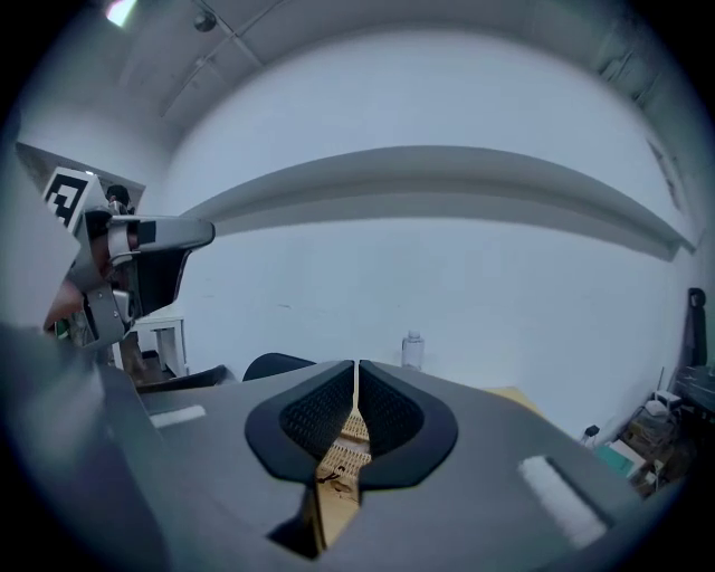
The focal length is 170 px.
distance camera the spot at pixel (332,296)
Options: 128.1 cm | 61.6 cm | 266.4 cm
61.6 cm

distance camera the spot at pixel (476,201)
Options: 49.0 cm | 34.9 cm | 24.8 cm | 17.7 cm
49.0 cm

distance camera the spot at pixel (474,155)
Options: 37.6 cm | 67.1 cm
37.6 cm

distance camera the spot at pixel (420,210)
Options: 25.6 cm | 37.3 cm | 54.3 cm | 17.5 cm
54.3 cm

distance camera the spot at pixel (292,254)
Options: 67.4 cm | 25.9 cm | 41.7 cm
67.4 cm

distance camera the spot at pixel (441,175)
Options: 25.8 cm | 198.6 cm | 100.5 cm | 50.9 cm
50.9 cm

